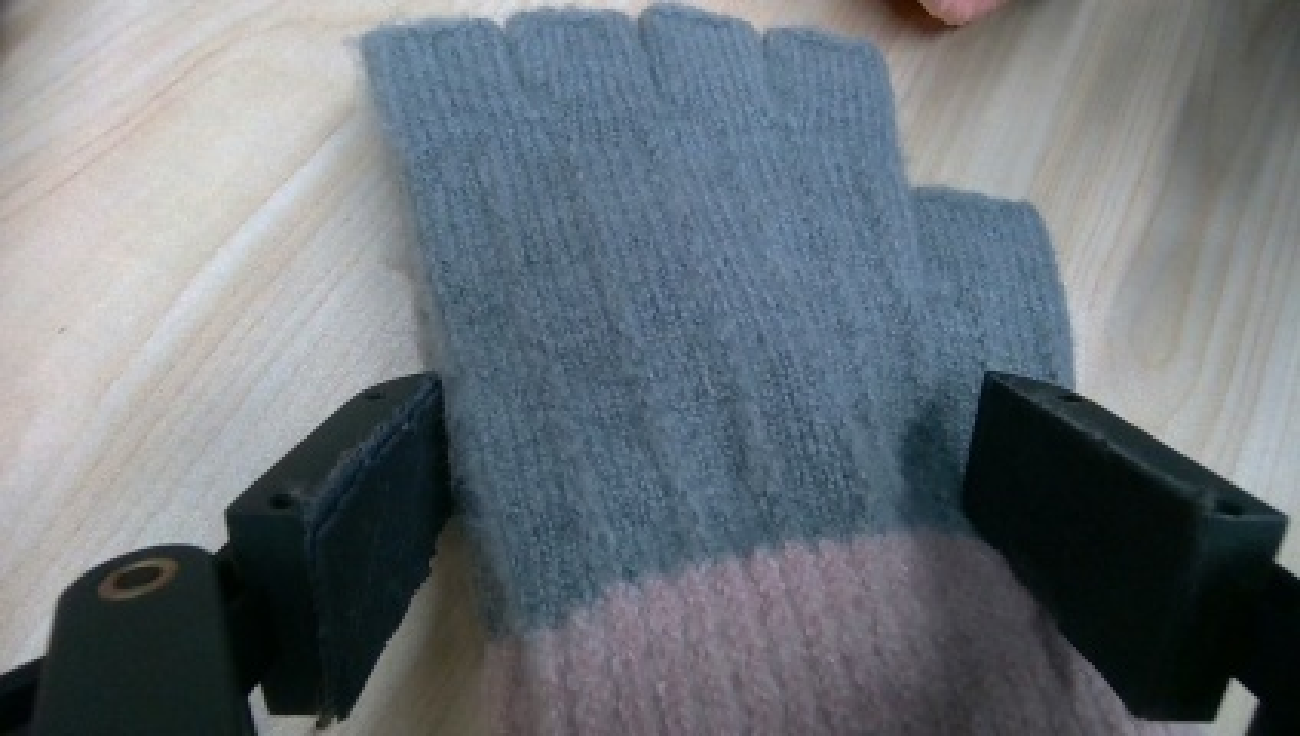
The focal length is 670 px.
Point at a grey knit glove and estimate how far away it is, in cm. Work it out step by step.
Position in the image: (706, 292)
Opposite edges: (451, 438), (1066, 324)
Apparent size = sqrt((1066 - 451)^2 + (438 - 324)^2) = 625 px
Actual size ≈ 9.3 cm
Distance from the camera = focal length * actual size / apparent size = 670 * 9.3 / 625 = 10.0 cm
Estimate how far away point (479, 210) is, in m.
0.095
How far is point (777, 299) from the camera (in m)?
0.094
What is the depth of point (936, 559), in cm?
8.8
